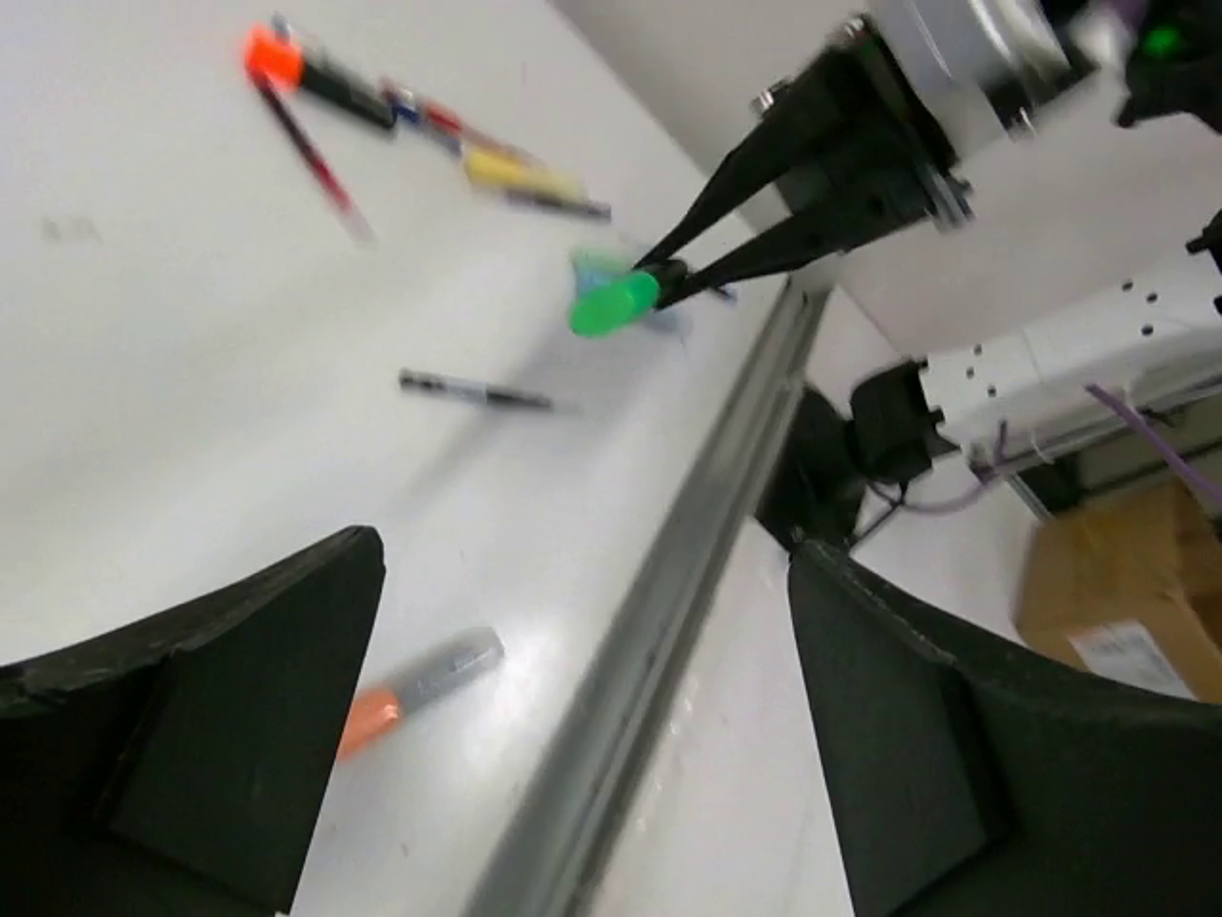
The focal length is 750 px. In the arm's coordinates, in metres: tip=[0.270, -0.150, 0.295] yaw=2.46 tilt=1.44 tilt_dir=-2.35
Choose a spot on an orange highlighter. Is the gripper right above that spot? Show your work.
Orange highlighter: pixel (472, 654)
Going straight down, the gripper lands at: (249, 744)
Offset right in the picture ≈ 0.109 m
Offset up in the picture ≈ 0.061 m
Picture right, in the arm's axes = (cos(yaw), sin(yaw)) = (cos(2.46), sin(2.46)) = (-0.777, 0.630)
Picture up, in the arm's axes = (-sin(yaw), cos(yaw)) = (-0.630, -0.777)
Move = offset right × picture right + offset up × picture up = 0.109 × (-0.777, 0.630) + 0.061 × (-0.630, -0.777) = (-0.123, 0.021) m
Target = tip + move = (0.270, -0.150) + (-0.123, 0.021) = (0.147, -0.129) m
Length of the move = √((-0.123)² + 0.021²) = 0.125 m
Lined up (within 0.02 m)? 0.125 ≥ 0.02, so no
